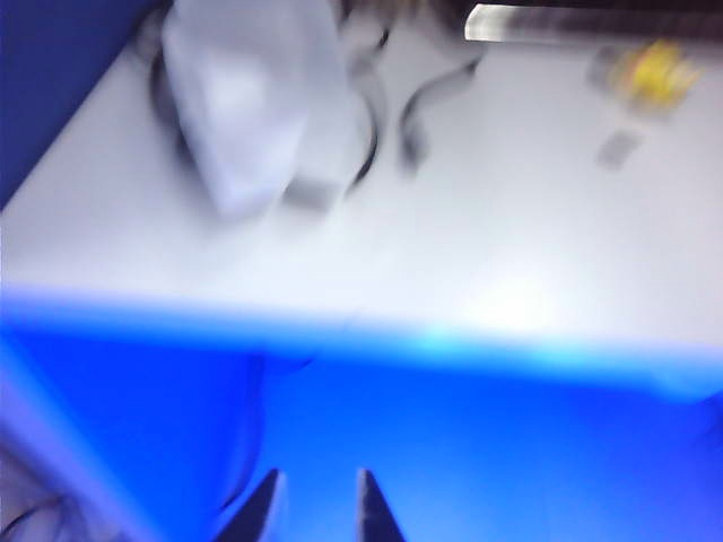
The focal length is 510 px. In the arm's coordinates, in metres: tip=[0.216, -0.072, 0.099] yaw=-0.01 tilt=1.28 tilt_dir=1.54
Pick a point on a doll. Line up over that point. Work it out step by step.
Doll: pixel (655, 70)
Going straight down, the gripper lands: below the picture
Gap right in the picture ≈ 0.216 m
Gap up in the picture ≈ 0.331 m
Picture right, in the arm's axes = (cos(yaw), sin(yaw)) = (cos(-0.01), sin(-0.01)) = (1.000, -0.010)
Picture up, in the arm's axes = (-sin(yaw), cos(yaw)) = (0.010, 1.000)
Move = gap right × picture right + gap up × picture up = 0.216 × (1.000, -0.010) + 0.331 × (0.010, 1.000) = (0.219, 0.329) m
Goal = tip + move = (0.216, -0.072) + (0.219, 0.329) = (0.435, 0.257) m
Length of the move = √(0.219² + 0.329²) = 0.395 m
Lined up before the move (within 0.02 m)? 0.395 ≥ 0.02, so no
